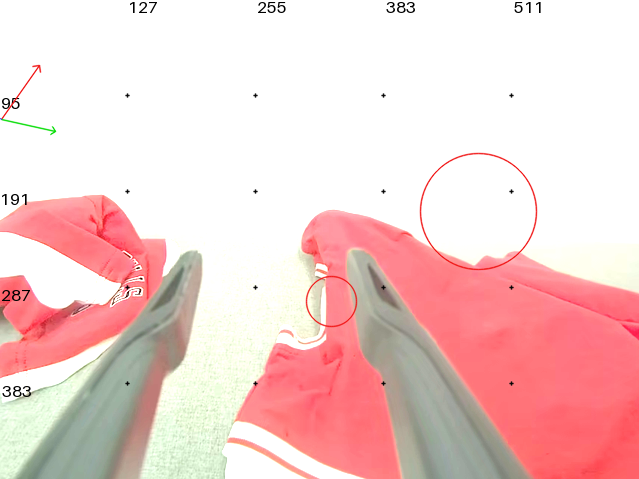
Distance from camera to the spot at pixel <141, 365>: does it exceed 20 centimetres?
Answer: nope
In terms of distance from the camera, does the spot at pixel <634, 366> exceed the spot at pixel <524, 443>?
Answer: yep
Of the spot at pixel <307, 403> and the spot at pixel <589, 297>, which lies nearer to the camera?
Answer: the spot at pixel <307, 403>
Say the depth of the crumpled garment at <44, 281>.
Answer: 24.0 centimetres
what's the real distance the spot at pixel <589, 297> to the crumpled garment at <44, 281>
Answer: 44.8 centimetres
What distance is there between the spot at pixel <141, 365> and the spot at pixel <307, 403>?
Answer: 17.1 centimetres
